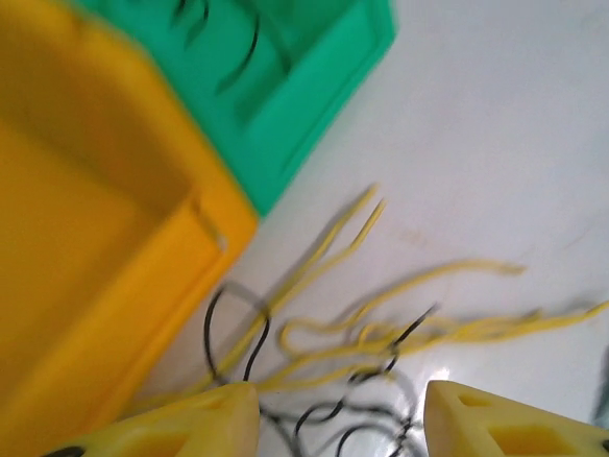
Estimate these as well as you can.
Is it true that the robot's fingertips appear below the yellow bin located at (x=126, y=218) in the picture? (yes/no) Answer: Yes.
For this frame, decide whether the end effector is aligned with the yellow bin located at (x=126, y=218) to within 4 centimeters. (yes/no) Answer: no
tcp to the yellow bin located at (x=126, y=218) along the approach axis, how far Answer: Looks like 78 millimeters.
